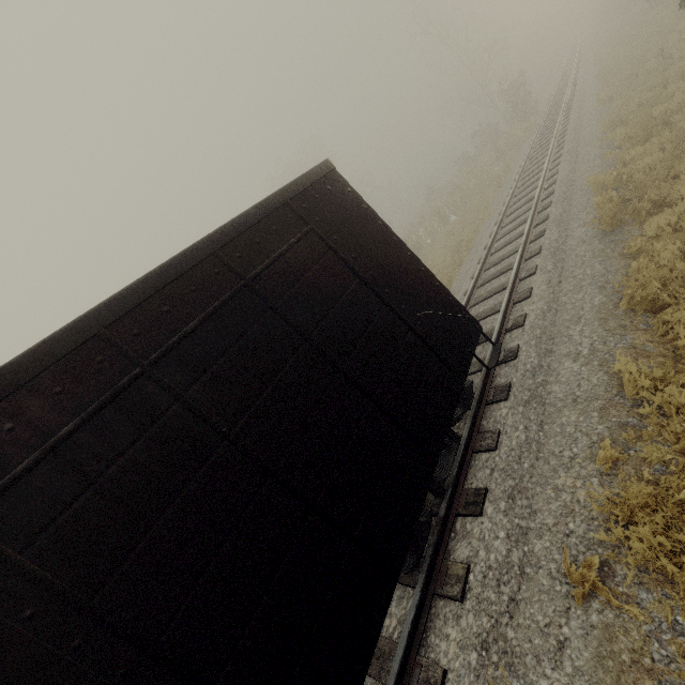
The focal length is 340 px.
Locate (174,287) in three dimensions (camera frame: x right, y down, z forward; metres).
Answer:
(-1.56, -0.51, 3.20)

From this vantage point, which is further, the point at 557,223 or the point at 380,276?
the point at 557,223

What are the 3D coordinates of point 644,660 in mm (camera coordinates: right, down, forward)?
(2436, 2566, 2760)

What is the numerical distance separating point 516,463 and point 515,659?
2.16 meters

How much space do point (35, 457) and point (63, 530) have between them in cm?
51

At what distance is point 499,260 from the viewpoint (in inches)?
422

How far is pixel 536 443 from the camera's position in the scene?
16.1 ft

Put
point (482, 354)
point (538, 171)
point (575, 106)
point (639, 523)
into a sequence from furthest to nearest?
point (575, 106)
point (538, 171)
point (482, 354)
point (639, 523)

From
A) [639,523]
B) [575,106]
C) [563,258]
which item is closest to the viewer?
[639,523]

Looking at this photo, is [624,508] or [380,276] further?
[380,276]

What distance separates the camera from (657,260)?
607 centimetres

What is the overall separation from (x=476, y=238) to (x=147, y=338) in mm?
16399

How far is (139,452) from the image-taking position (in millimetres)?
2594

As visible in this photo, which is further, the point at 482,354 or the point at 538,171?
the point at 538,171

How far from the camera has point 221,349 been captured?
10.6 ft

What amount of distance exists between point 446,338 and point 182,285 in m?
3.66

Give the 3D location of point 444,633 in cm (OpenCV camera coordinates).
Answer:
(114, 325, 383)

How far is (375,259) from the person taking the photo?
4.92m

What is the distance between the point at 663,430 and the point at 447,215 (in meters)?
24.6

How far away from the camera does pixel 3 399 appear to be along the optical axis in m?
2.29

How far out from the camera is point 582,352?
18.1ft

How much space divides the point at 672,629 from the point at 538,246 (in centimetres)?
848

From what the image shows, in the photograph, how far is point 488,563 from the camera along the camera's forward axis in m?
4.04
